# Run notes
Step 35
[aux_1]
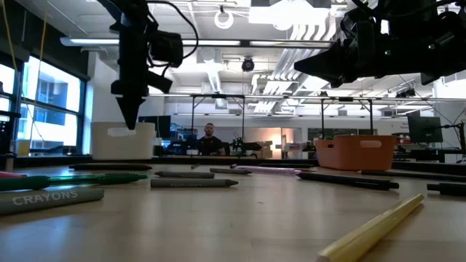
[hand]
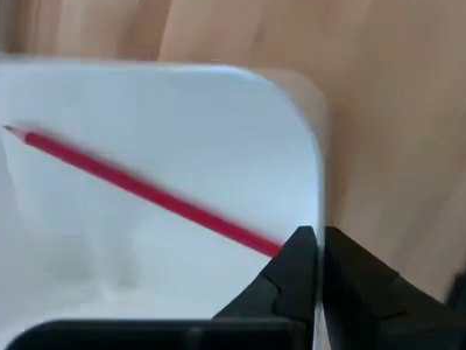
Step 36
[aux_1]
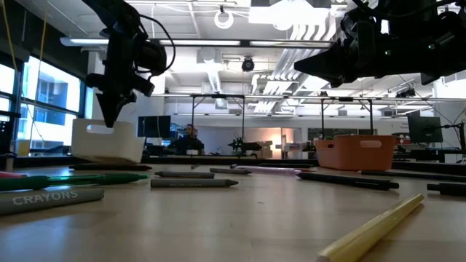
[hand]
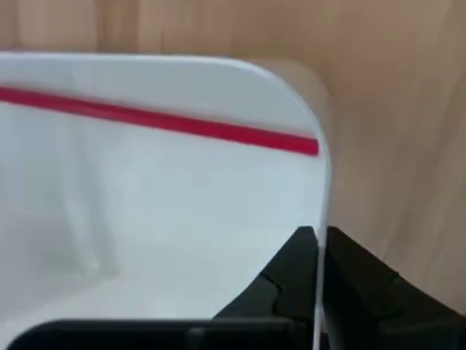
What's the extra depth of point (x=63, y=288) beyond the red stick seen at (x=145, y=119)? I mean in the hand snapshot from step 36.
44 millimeters
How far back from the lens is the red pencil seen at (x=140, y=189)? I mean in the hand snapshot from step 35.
219 millimeters
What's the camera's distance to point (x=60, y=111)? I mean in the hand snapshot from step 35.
220 millimeters
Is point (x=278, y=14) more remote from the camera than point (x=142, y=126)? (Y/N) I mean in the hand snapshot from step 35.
N
